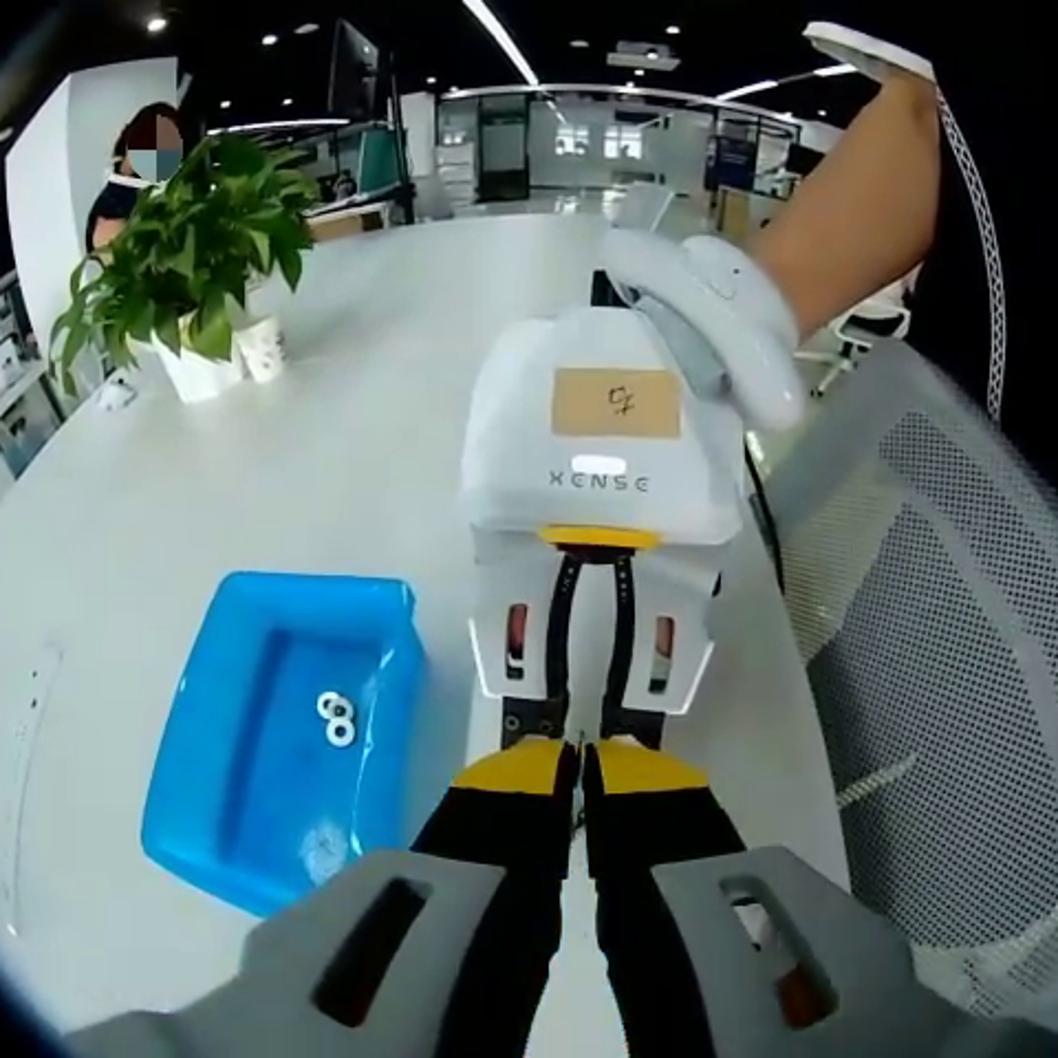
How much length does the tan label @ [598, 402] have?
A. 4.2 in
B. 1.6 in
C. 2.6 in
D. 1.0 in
D
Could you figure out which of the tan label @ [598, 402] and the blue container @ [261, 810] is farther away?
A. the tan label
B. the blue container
B
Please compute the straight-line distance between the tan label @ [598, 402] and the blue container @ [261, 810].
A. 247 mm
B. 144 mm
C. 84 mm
A
